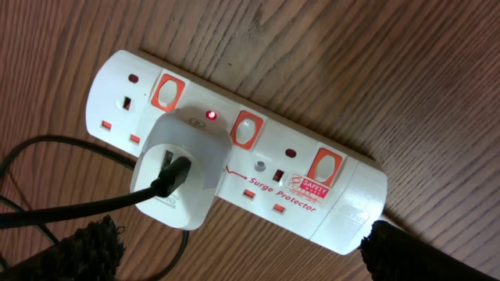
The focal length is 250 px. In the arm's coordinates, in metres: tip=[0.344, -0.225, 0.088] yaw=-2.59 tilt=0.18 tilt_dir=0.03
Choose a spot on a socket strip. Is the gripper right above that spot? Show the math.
Socket strip: pixel (298, 179)
Where the gripper would land: (264, 160)
Offset right in the image ≈ 0.021 m
Offset up in the image ≈ -0.011 m
Image right, in the arm's axes = (cos(yaw), sin(yaw)) = (cos(-2.59), sin(-2.59)) = (-0.852, -0.524)
Image up, in the arm's axes = (-sin(yaw), cos(yaw)) = (0.524, -0.852)
Move = offset right * image right + offset up * image up = 0.021 * (-0.852, -0.524) + (-0.011) * (0.524, -0.852) = (-0.024, -0.002) m
New position = tip + move = (0.344, -0.225) + (-0.024, -0.002) = (0.320, -0.227) m
Distance to move = sqrt((-0.024)^2 + (-0.002)^2) = 0.024 m
Lined up (within 0.02 m)? 0.024 >= 0.02, so no
